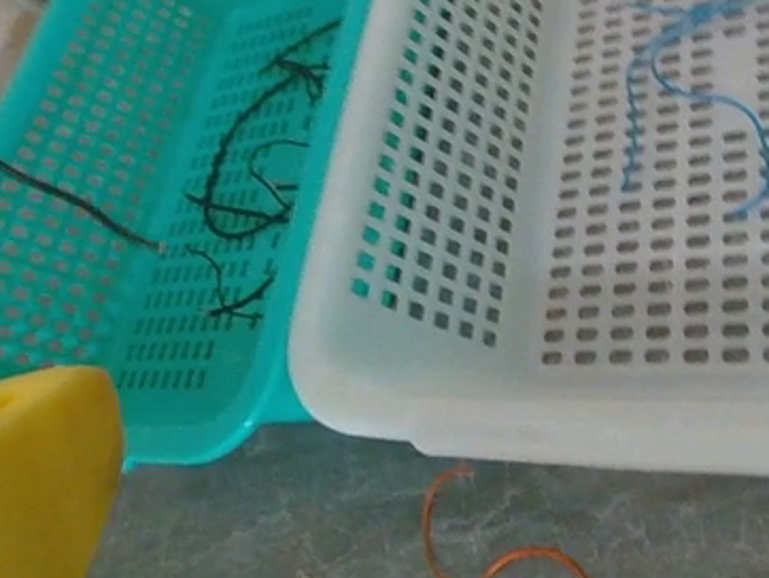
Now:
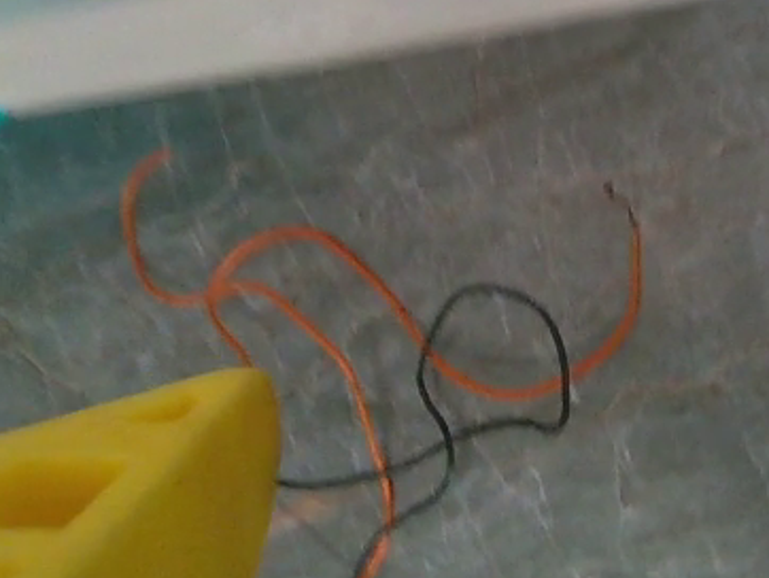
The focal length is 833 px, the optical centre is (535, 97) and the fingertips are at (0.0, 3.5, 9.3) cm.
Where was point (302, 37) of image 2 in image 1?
[593, 447]
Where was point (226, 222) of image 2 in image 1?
[497, 532]
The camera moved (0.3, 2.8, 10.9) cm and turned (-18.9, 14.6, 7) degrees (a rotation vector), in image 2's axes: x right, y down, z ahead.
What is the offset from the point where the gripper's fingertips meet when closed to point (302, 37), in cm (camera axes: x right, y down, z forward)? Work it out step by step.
In image 1: (593, 447)
Lens distortion: small
With the camera's turn undone = (593, 447) rotated by (18.9, -14.6, -7) degrees = (405, 159)
Disparity in y = 159 - 37 = 122 px
Pixels from centre = 159 - 97 = 62 px
Depth = (focal length * move down - pixels from centre * move ahead) / disparity = (833 * 2.8 - 62 * 10.9) / 122 = (2332.4 - 675.8) / 122 = 1656.6 / 122 = 13.6 cm
Right of the camera = (x - centre x) * depth / focal length = (302 - 535) * 13.6 / 833 = -3.8 cm
Down from the camera = (y - centre y) * depth / focal length = (37 - 97) * 13.6 / 833 = -1.0 cm
From the fingertips = (right, down, depth) - fingertips = (-3.8, -1.0, 13.6) - (0.0, 3.5, 9.3) = (-3.8, -4.5, 4.3) cm
Would closing now pinch that exact spot? no
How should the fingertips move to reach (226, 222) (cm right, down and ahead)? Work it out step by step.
In image 1: (497, 532)
Lens distortion: small
With the camera's turn undone = (497, 532) rotated by (18.9, -14.6, -7) degrees = (326, 246)
Disparity in x = 326 - 226 = 100 px
Pixels from centre = 326 - 535 = -209 px
Depth = (focal length * move right - pixels from centre * move ahead) / disparity = (833 * 0.3 - (-209) * 10.9) / 100 = (249.9 - (-2278.1)) / 100 = 2528 / 100 = 25.3 cm
Right of the camera = (x - centre x) * depth / focal length = (226 - 535) * 25.3 / 833 = -9.4 cm
Down from the camera = (y - centre y) * depth / focal length = (222 - 97) * 25.3 / 833 = 3.8 cm
From the fingertips = (right, down, depth) - fingertips = (-9.4, 3.8, 25.3) - (0.0, 3.5, 9.3) = (-9.4, 0.3, 16.0) cm
Would closing now pinch that exact spot? no
